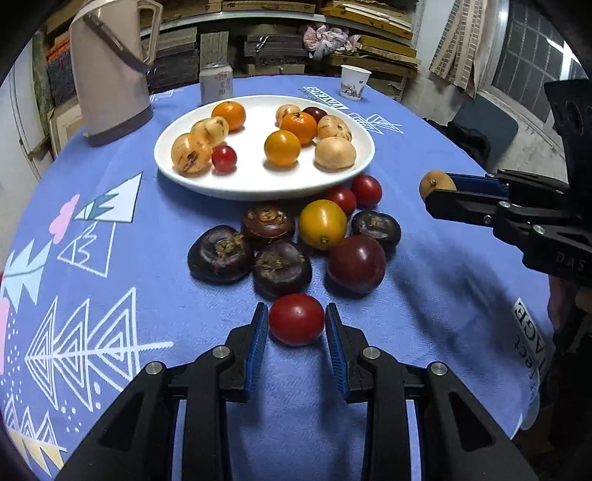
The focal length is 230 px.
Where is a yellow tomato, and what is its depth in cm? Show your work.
Location: (322, 224)
Edges: (301, 238), (342, 210)
Size in the image = sqrt((342 - 301)^2 + (238 - 210)^2) = 50 px
True size: about 3.7 cm
Distance = focal length * true size / size in the image = 230 * 3.7 / 50 = 17.0 cm
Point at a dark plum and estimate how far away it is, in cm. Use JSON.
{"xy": [357, 263], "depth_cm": 13.6}
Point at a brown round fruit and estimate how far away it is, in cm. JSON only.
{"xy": [436, 183], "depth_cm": 11.7}
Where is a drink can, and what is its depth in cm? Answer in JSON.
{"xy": [217, 87], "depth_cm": 32.1}
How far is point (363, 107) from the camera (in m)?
0.421
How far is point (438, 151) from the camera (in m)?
0.342
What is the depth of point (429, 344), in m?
0.140
